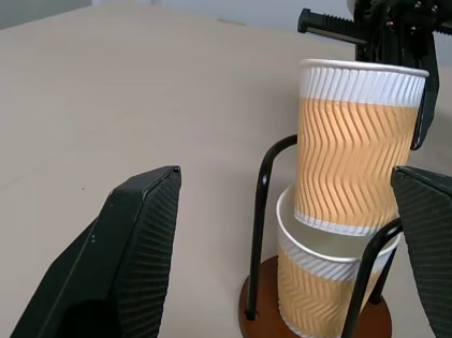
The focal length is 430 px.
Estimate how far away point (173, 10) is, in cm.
94.9
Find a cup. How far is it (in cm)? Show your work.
Pixel: (360, 105)
Edge pixels: (297, 142), (408, 154)
Apparent size = sqrt((408 - 297)**2 + (154 - 142)**2) = 112 px
Physical size ~ 5.7 cm
Distance from the camera = focal length * physical size / apparent size = 430 * 5.7 / 112 = 21.9 cm
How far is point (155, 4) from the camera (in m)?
1.005
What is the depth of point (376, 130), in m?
0.203
